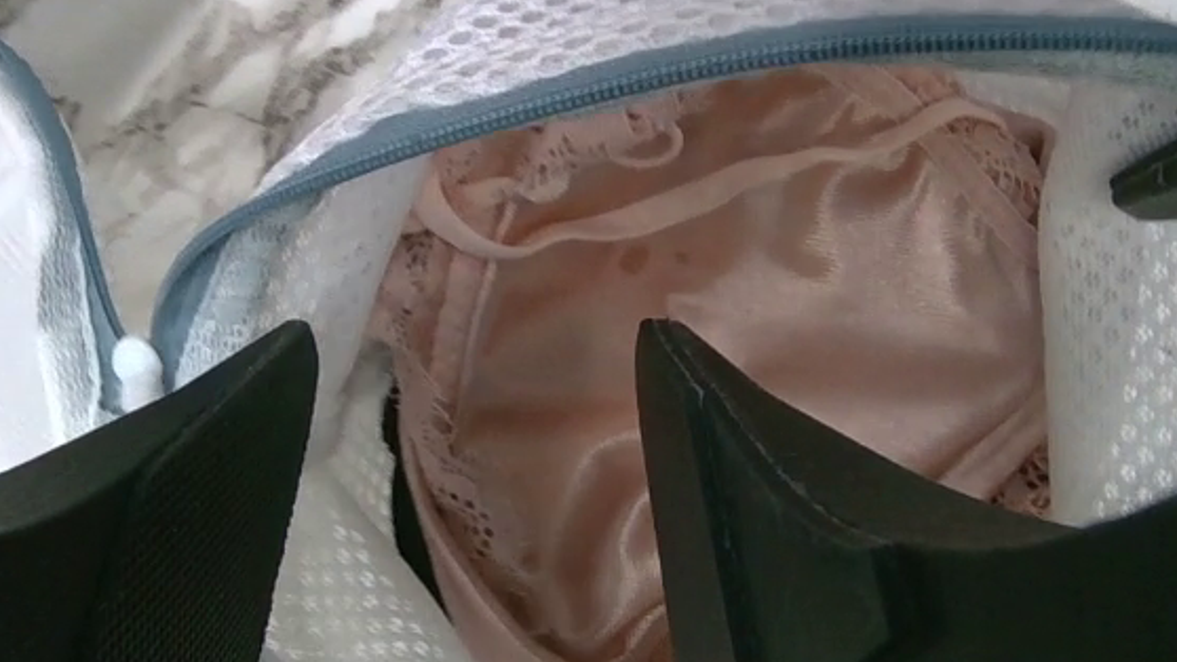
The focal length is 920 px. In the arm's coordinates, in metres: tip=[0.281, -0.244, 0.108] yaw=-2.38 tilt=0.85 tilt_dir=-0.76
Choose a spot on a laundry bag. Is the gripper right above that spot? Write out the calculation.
Laundry bag: at (1156, 321)
Spot straight below the gripper: (490, 314)
Error right in the picture ≈ 0.108 m
Error up in the picture ≈ 0.003 m
Picture right, in the arm's axes = (cos(yaw), sin(yaw)) = (cos(-2.38), sin(-2.38)) = (-0.724, -0.690)
Picture up, in the arm's axes = (-sin(yaw), cos(yaw)) = (0.690, -0.724)
Move = error right · picture right + error up · picture up = 0.108 · (-0.724, -0.690) + 0.003 · (0.690, -0.724) = (-0.076, -0.077) m
Target = tip + move = (0.281, -0.244) + (-0.076, -0.077) = (0.205, -0.321) m
Distance to move = √((-0.076)² + (-0.077)²) = 0.108 m
Lined up (within 0.02 m)? 0.108 ≥ 0.02, so no
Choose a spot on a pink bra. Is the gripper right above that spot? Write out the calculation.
Pink bra: at (798, 279)
Spot straight below the gripper: (490, 314)
Error right in the picture ≈ 0.063 m
Error up in the picture ≈ 0.006 m
Picture right, in the arm's axes = (cos(yaw), sin(yaw)) = (cos(-2.38), sin(-2.38)) = (-0.724, -0.690)
Picture up, in the arm's axes = (-sin(yaw), cos(yaw)) = (0.690, -0.724)
Move = error right · picture right + error up · picture up = 0.063 · (-0.724, -0.690) + 0.006 · (0.690, -0.724) = (-0.041, -0.048) m
Target = tip + move = (0.281, -0.244) + (-0.041, -0.048) = (0.240, -0.292) m
Distance to move = √((-0.041)² + (-0.048)²) = 0.063 m
Lined up (within 0.02 m)? 0.063 ≥ 0.02, so no
